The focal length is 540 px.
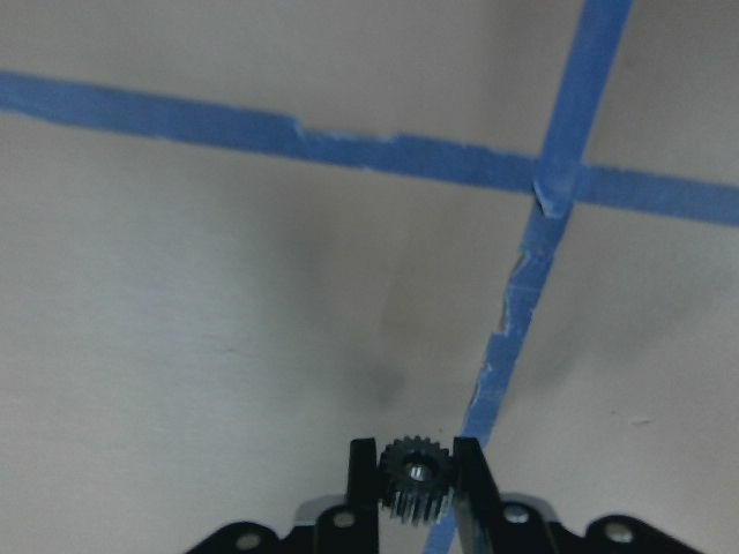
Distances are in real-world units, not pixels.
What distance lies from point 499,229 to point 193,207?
0.260ft

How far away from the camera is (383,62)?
11.9cm

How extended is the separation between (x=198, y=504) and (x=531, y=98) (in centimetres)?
17.6

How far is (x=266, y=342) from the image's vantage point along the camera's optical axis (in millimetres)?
159

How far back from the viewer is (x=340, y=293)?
0.492 feet

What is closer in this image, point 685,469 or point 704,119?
point 704,119

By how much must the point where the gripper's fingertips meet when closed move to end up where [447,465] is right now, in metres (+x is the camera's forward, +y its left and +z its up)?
(-0.021, -0.007, 0.009)

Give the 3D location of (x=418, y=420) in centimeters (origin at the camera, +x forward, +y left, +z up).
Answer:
(17.5, -1.5, -4.6)

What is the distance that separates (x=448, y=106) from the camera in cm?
12.4

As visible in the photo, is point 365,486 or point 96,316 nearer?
point 365,486

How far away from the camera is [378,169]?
0.432 ft

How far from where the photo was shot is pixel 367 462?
0.443 ft

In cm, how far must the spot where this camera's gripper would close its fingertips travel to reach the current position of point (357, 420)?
2.5

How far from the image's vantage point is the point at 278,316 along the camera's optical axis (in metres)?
0.154

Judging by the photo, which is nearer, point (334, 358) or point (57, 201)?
point (57, 201)

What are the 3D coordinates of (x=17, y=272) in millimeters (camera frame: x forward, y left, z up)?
(147, 97, 2)

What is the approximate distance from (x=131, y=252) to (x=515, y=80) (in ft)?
0.349

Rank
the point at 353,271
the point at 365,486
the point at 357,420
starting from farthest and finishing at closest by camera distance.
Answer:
1. the point at 357,420
2. the point at 353,271
3. the point at 365,486

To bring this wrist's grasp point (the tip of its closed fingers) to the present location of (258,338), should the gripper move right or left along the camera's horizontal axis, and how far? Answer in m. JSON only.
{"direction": "left", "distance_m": 0.046}

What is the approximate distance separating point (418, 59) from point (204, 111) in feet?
0.165

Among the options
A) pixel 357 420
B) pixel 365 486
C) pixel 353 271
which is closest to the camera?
pixel 365 486

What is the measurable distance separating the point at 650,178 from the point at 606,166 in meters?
0.012

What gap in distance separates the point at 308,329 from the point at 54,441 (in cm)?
10.0

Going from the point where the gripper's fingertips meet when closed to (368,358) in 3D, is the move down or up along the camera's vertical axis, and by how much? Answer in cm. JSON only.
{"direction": "up", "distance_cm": 3.4}

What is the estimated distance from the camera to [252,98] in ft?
0.404

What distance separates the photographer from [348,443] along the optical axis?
18.0 centimetres

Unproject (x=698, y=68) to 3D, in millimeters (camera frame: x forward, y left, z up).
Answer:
(120, -73, 47)
